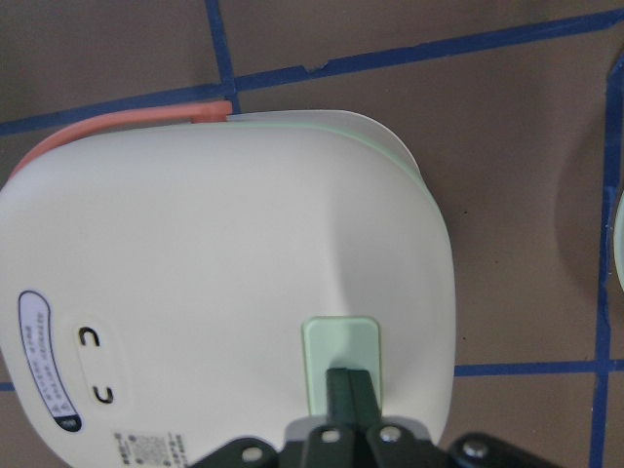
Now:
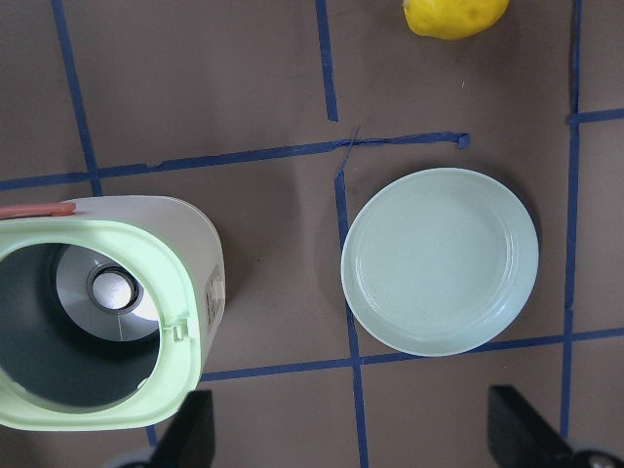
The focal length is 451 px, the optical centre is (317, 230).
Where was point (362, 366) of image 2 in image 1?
[611, 372]
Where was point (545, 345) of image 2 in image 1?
out of view
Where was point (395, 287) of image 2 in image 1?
out of view
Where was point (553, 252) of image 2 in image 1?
out of view
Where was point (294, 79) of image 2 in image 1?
out of view
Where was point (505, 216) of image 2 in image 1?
out of view
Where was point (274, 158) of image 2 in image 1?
[508, 45]
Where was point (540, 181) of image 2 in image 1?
out of view
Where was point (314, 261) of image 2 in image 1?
[556, 214]
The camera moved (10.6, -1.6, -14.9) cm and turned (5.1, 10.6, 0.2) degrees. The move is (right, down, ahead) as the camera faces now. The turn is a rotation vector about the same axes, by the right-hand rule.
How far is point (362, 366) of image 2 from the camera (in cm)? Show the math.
In image 1: (611, 372)
Lens distortion: small
Without the rotation = (611, 372) rotated by (-5.1, -10.6, -0.2) degrees = (511, 401)
Parallax in x = 511 − 362 = 149 px
Pixels from centre = 511 − 317 = 194 px
Depth = (focal length × move right − pixels from centre × move ahead) / parallax = (451 × 10.6 − 194 × (-14.9)) / 149 = (4780.6 − (-2890.6)) / 149 = 7671.2 / 149 = 51.5 cm
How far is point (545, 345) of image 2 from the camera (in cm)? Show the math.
In image 1: out of view, so can't triangulate
Depth by eye ≈ 50.6 cm
